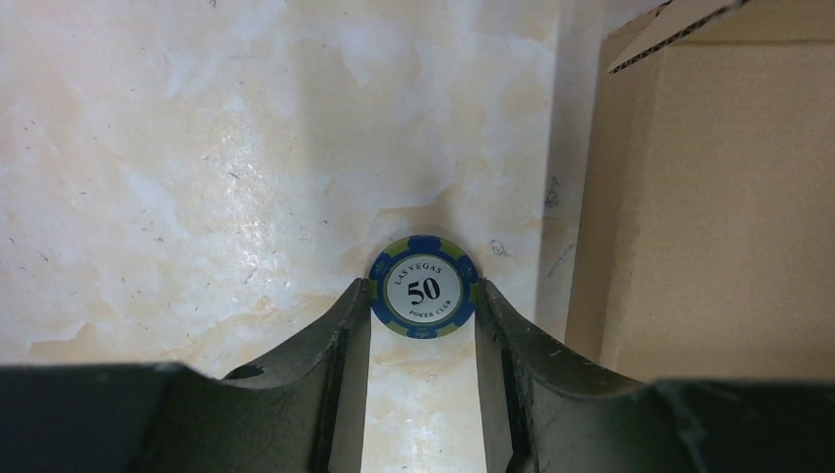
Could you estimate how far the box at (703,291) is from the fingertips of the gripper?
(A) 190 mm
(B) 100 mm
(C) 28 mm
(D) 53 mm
(B) 100 mm

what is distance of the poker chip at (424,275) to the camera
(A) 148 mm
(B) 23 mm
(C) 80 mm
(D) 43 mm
(A) 148 mm

